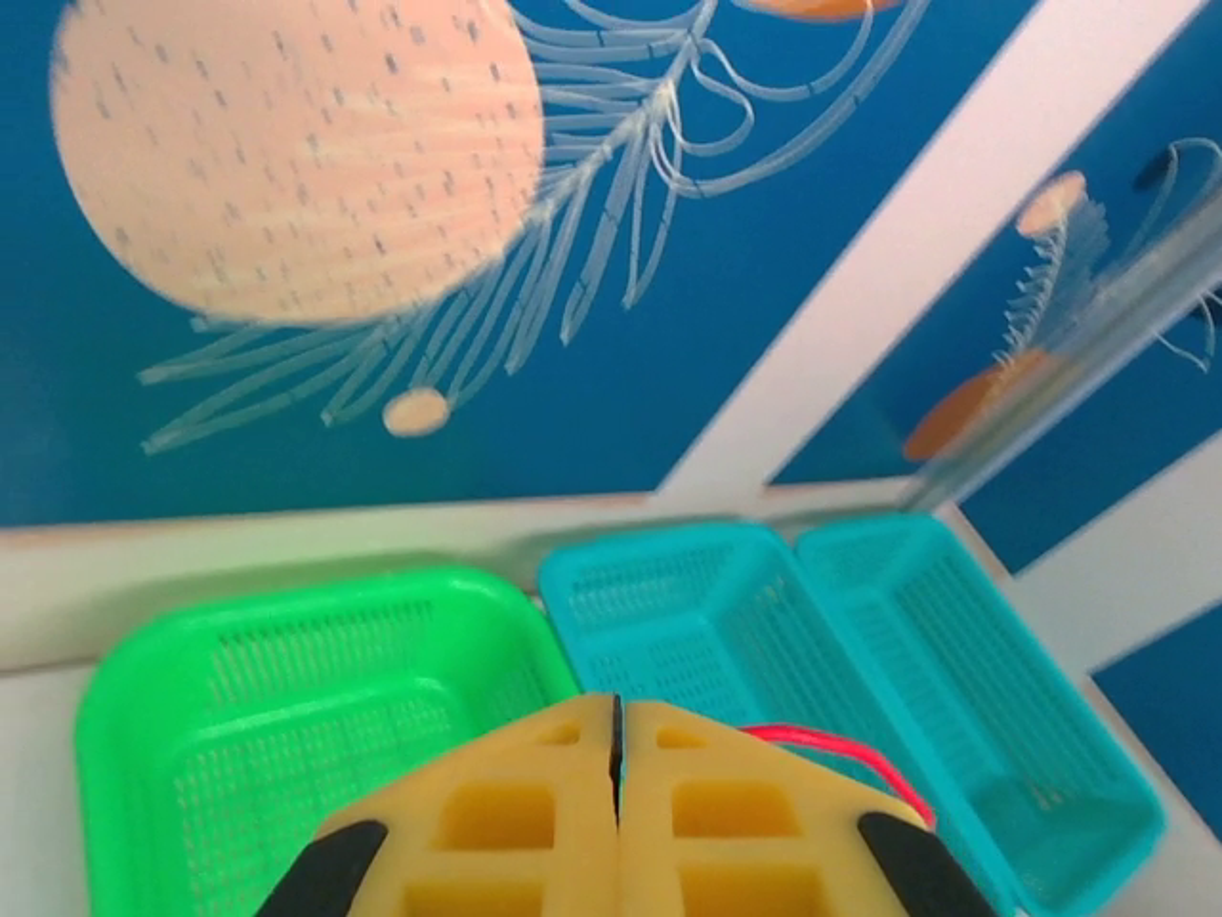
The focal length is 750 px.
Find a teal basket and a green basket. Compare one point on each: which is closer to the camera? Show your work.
Teal basket: pixel (707, 619), depth ≈ 69.8 cm
Green basket: pixel (243, 717), depth ≈ 46.0 cm
Compare the depths: 46.0 < 69.8
Closer: green basket
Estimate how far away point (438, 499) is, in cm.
48.4
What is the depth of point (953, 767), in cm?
73.6
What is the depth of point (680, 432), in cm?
54.1
